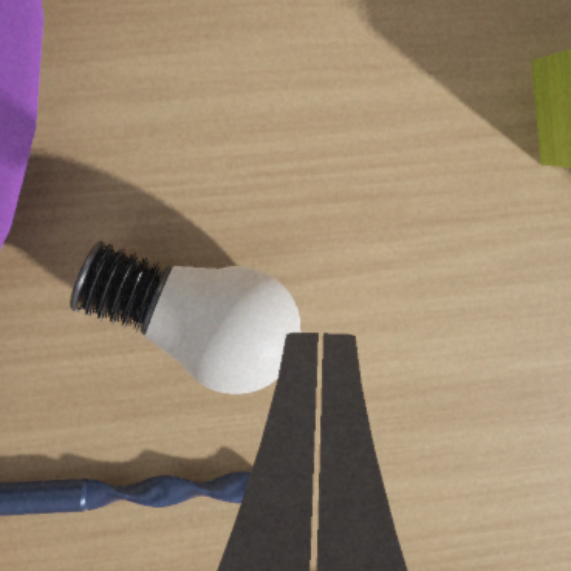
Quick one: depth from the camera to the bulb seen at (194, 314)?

13.0 cm

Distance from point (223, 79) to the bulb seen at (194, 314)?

5.6 cm

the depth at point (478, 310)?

15.9 cm

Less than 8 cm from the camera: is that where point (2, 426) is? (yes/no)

No

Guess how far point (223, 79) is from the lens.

14.3 cm

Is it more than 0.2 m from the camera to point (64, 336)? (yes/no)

No

